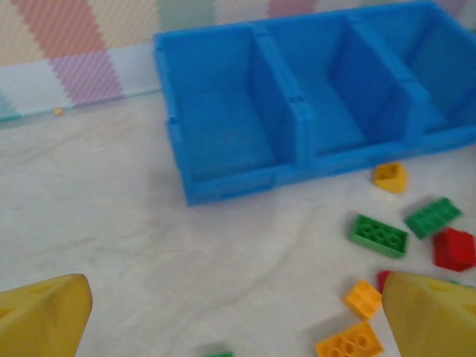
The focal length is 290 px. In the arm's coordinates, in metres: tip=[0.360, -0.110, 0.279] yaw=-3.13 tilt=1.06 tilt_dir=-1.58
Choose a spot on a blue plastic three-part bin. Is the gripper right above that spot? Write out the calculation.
Blue plastic three-part bin: pixel (278, 102)
Going straight down, the gripper lands at: (229, 352)
Offset right in the image ≈ 0.063 m
Offset up in the image ≈ 0.271 m
Image right, in the arm's axes = (cos(yaw), sin(yaw)) = (cos(-3.13), sin(-3.13)) = (-1.000, -0.012)
Image up, in the arm's axes = (-sin(yaw), cos(yaw)) = (0.012, -1.000)
Move = offset right × image right + offset up × image up = 0.063 × (-1.000, -0.012) + 0.271 × (0.012, -1.000) = (-0.060, -0.272) m
Target = tip + move = (0.360, -0.110) + (-0.060, -0.272) = (0.300, -0.382) m
Distance to move = √((-0.060)² + (-0.272)²) = 0.279 m
Lined up (within 0.02 m)? 0.279 ≥ 0.02, so no
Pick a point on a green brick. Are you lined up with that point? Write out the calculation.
Green brick: pixel (382, 238)
Going straight down, the gripper lands at: (229, 352)
Offset right in the image ≈ 0.188 m
Offset up in the image ≈ 0.118 m
Image right, in the arm's axes = (cos(yaw), sin(yaw)) = (cos(-3.13), sin(-3.13)) = (-1.000, -0.012)
Image up, in the arm's axes = (-sin(yaw), cos(yaw)) = (0.012, -1.000)
Move = offset right × image right + offset up × image up = 0.188 × (-1.000, -0.012) + 0.118 × (0.012, -1.000) = (-0.187, -0.120) m
Target = tip + move = (0.360, -0.110) + (-0.187, -0.120) = (0.173, -0.230) m
Distance to move = √((-0.187)² + (-0.120)²) = 0.222 m
Lined up (within 0.02 m)? 0.222 ≥ 0.02, so no
